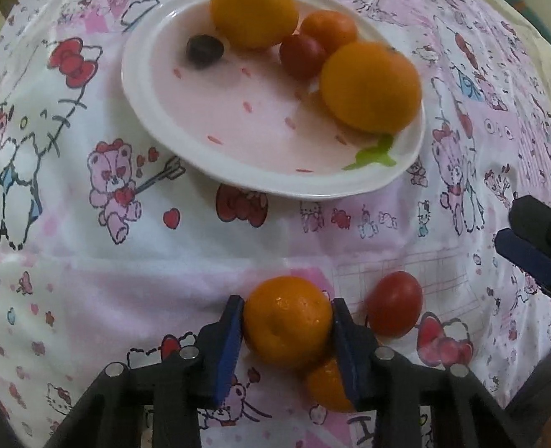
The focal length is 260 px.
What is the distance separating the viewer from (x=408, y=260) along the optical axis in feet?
0.486

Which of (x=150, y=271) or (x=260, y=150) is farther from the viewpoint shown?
(x=260, y=150)

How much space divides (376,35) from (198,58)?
0.143m

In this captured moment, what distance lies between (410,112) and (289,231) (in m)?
0.099

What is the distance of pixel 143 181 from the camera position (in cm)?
11.4

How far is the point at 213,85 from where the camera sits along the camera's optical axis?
13.8 cm

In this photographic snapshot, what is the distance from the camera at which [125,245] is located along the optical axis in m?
0.105

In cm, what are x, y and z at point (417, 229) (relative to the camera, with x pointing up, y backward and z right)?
(-0.3, -15.1, 9.3)

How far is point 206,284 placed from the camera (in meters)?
0.117

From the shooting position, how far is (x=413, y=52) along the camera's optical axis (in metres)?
0.186

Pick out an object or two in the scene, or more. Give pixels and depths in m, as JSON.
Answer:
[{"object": "dark grape", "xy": [204, 50], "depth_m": 0.127}, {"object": "pink cartoon-print bedspread", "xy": [74, 263], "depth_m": 0.093}, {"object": "large orange", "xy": [370, 86], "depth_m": 0.116}, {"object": "small mandarin", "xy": [287, 321], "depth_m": 0.097}, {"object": "white plate", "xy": [242, 154], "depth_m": 0.125}, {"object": "red tomato", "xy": [302, 55], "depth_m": 0.138}]

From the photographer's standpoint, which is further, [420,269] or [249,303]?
[420,269]

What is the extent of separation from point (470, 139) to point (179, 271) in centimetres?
27.3

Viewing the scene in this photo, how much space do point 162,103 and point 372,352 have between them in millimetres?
145

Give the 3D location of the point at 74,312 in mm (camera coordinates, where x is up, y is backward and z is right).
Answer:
(-39, -89, -96)

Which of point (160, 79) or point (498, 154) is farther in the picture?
point (498, 154)

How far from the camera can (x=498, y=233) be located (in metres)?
0.123

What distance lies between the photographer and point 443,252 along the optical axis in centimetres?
15.4
